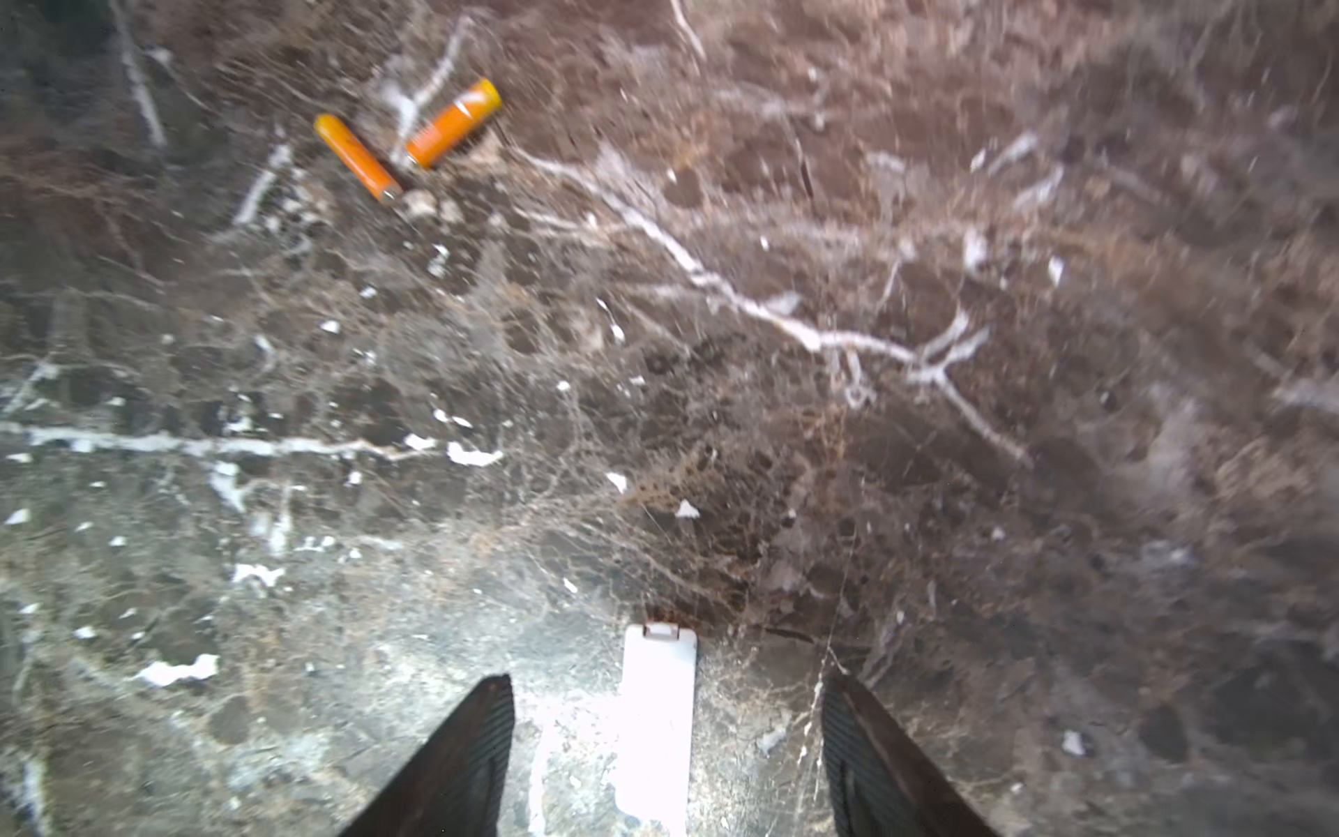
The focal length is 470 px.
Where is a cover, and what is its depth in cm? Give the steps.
Position in the image: (655, 725)
Opposite edges: (614, 726), (691, 730)
Size in the image = √((691 - 614)² + (730 - 726)²) = 77 px
Real size ≈ 2.7 cm
Distance = focal length · real size / size in the image = 470 · 2.7 / 77 = 16.5 cm
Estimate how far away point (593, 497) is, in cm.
17.9
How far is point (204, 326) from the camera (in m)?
0.197
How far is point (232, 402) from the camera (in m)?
0.192
